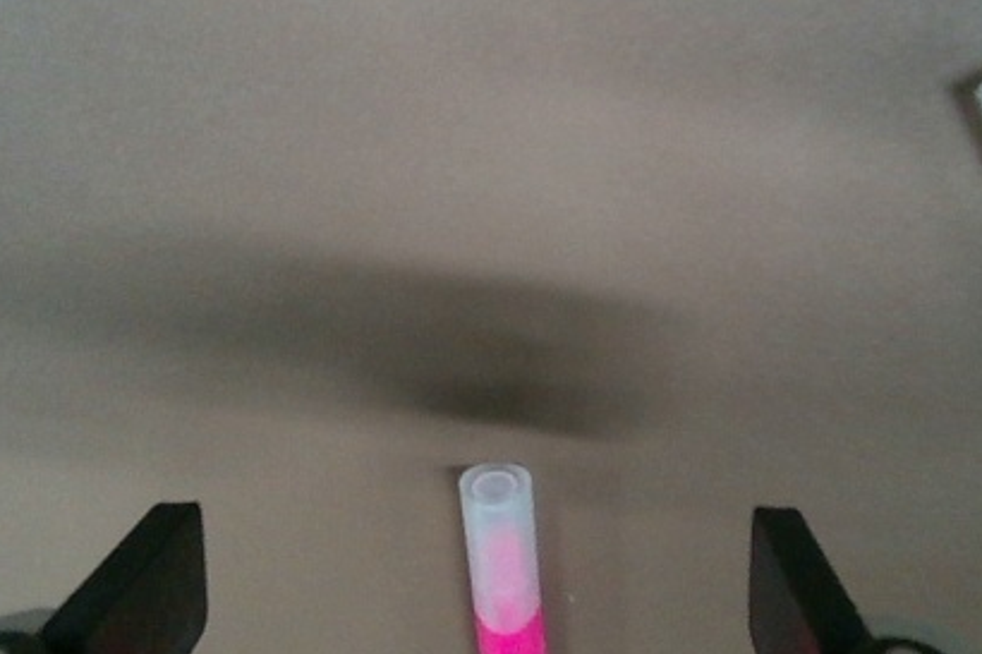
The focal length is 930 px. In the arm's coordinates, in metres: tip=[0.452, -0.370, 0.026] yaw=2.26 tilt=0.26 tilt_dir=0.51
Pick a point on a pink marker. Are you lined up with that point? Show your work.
Pink marker: pixel (494, 489)
Where the gripper would land: (496, 443)
Gap right in the image ≈ 0.000 m
Gap up in the image ≈ -0.010 m
Image right, in the arm's axes = (cos(yaw), sin(yaw)) = (cos(2.26), sin(2.26)) = (-0.636, 0.772)
Image up, in the arm's axes = (-sin(yaw), cos(yaw)) = (-0.772, -0.636)
Move = gap right × image right + gap up × image up = 0.000 × (-0.636, 0.772) + (-0.010) × (-0.772, -0.636) = (0.008, 0.006) m
Target = tip + move = (0.452, -0.370) + (0.008, 0.006) = (0.460, -0.364) m
Distance to move = √(0.008² + 0.006²) = 0.010 m
Lined up (within 0.02 m)? 0.010 < 0.02, so yes
